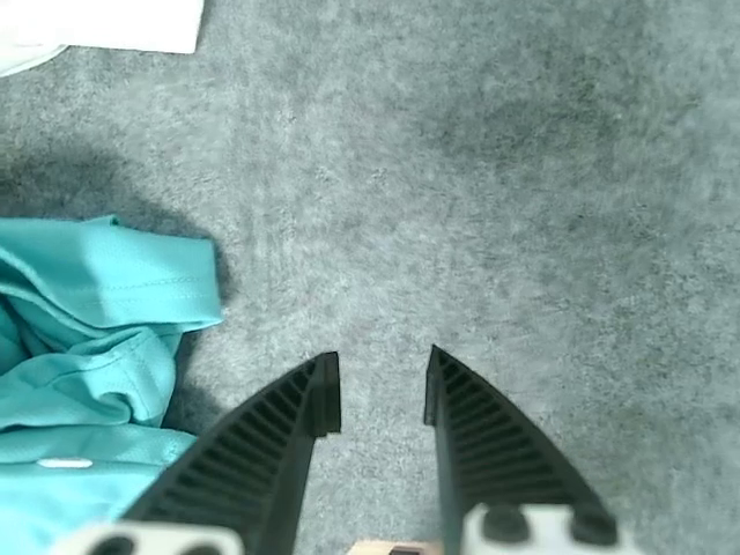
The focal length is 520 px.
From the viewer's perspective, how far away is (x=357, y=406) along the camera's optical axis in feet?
0.768

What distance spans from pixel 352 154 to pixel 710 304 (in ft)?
0.538

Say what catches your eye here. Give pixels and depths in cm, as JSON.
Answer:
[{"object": "white shirt", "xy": [98, 23], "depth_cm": 19.0}, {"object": "crumpled teal shirt", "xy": [94, 348], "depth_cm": 19.8}]

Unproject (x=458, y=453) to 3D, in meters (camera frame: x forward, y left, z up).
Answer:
(0.093, -0.016, -0.031)

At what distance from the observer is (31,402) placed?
0.180m

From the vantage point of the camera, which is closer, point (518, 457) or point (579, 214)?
point (518, 457)

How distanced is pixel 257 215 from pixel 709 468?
23.3 cm

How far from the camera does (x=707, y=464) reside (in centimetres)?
23.9

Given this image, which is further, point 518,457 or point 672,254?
point 672,254

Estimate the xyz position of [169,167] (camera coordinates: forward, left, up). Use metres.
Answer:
(0.212, 0.081, 0.045)

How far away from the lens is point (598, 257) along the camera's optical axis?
0.716 ft

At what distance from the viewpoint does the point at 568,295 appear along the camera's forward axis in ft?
0.730

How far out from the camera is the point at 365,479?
9.52 inches

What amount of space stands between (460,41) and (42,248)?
17.2cm

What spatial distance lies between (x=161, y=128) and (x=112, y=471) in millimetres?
134

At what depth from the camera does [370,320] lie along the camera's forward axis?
22.5 centimetres

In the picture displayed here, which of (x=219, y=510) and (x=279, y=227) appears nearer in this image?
(x=219, y=510)

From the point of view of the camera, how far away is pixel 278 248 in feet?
0.719
